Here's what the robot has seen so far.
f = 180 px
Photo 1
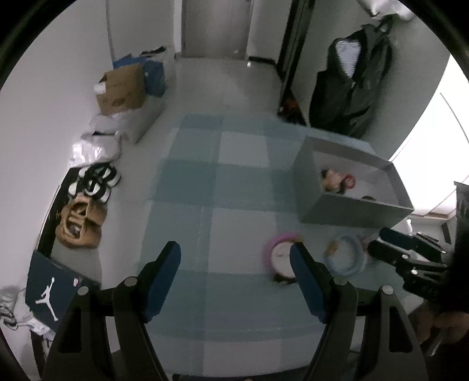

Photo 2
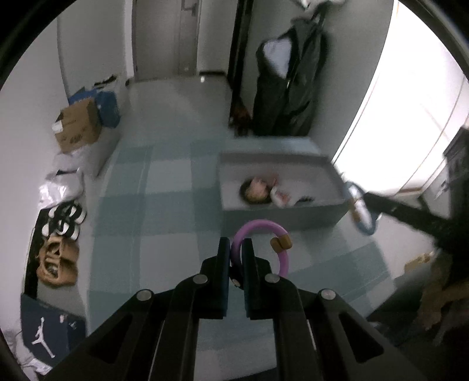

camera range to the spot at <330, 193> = 263 mm.
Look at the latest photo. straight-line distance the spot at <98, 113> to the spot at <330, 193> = 1256 mm.
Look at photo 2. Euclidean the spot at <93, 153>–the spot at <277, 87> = 937 mm.
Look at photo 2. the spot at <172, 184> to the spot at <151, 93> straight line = 1817 mm.
